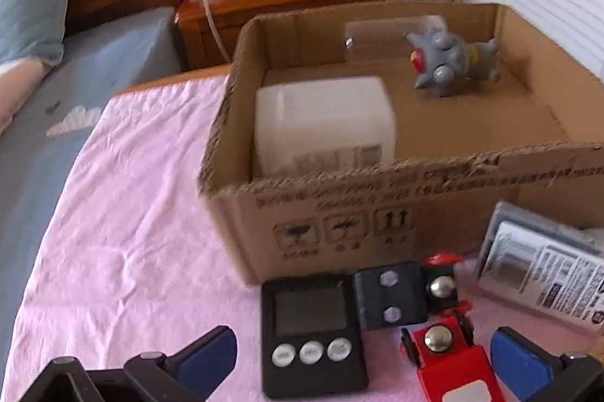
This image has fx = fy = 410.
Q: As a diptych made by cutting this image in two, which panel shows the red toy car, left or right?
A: right
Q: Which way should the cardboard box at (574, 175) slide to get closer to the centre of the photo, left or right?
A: left
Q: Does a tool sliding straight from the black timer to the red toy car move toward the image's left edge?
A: no
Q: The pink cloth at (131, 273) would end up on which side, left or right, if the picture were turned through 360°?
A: left
